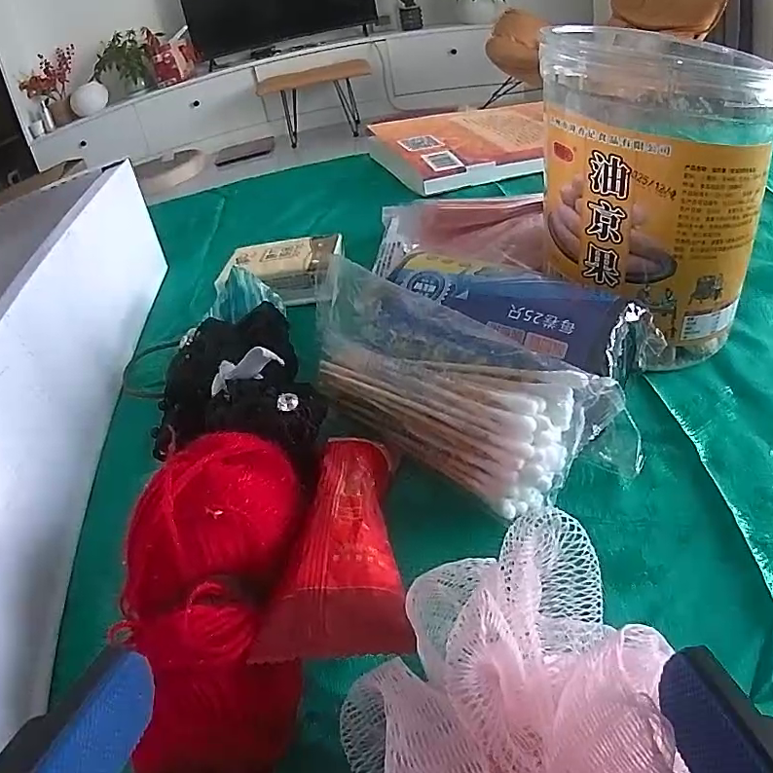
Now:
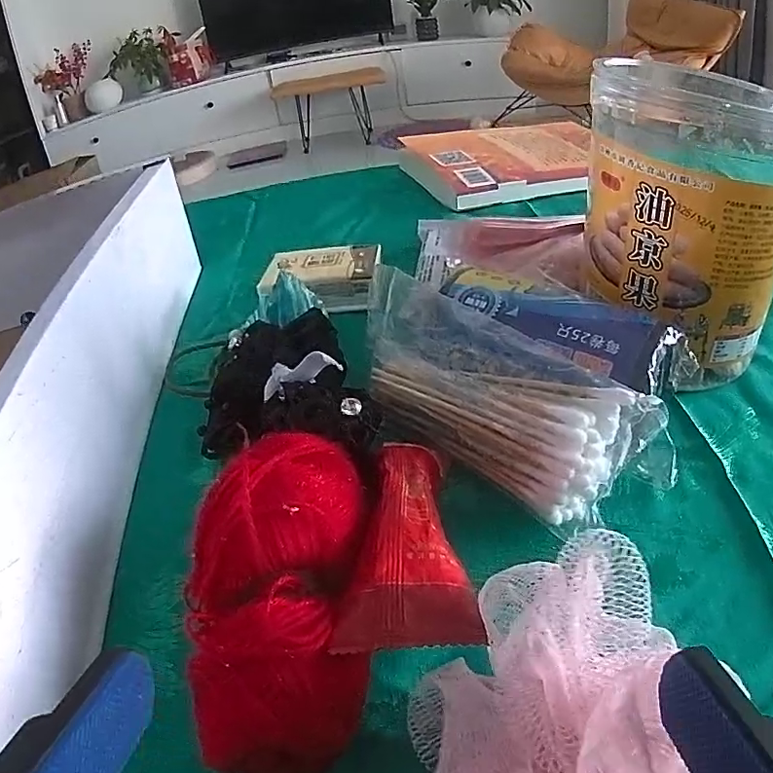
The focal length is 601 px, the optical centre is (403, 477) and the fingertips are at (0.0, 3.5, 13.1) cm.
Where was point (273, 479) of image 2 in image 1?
[200, 482]
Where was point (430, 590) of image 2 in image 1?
[354, 594]
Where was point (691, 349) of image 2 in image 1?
[657, 327]
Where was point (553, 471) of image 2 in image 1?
[501, 462]
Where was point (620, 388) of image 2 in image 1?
[572, 371]
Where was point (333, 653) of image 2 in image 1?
[252, 663]
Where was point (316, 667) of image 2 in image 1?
[236, 678]
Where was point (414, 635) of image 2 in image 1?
[335, 642]
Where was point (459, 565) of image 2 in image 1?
[392, 566]
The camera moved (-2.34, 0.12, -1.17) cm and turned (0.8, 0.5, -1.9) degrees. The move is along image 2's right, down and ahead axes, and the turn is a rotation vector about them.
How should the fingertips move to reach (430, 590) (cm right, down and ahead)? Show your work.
Same point in image 1: (354, 594)
Lens distortion: small
Corrected for the turn = (354, 594) rotated by (-0.8, -0.5, 1.9) degrees = (345, 601)
Disparity in x = 345 − 430 = -85 px
Pixels from centre = 345 − 403 = -58 px
Depth = (focal length × move right − pixels from centre × move ahead) / disparity = (601 × (-2.34) − (-58) × (-1.17)) / (-85) = (-1406.34 − 67.86) / (-85) = -1474.2 / (-85) = 17.3 cm
Right of the camera = (x − centre x) × depth / focal length = (430 − 403) × 17.3 / 601 = 0.8 cm
Down from the camera = (y − centre y) × depth / focal length = (590 − 477) × 17.3 / 601 = 3.3 cm
From the fingertips = (right, down, depth) − fingertips = (0.8, 3.3, 17.3) − (0.0, 3.5, 13.1) = (0.8, -0.2, 4.2) cm
Between the fingers? no
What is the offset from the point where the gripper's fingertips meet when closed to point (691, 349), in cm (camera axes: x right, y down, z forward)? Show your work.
Same point in image 1: (657, 327)
Lens distortion: too large to triangulate
Depth by eye ≈ 26.8 cm
Right of the camera ≈ 14.2 cm
Down from the camera ≈ -6.3 cm
From the fingertips = (right, down, depth) − fingertips = (14.2, -6.3, 26.8) − (0.0, 3.5, 13.1) = (14.2, -9.8, 13.7) cm
Between the fingers? no
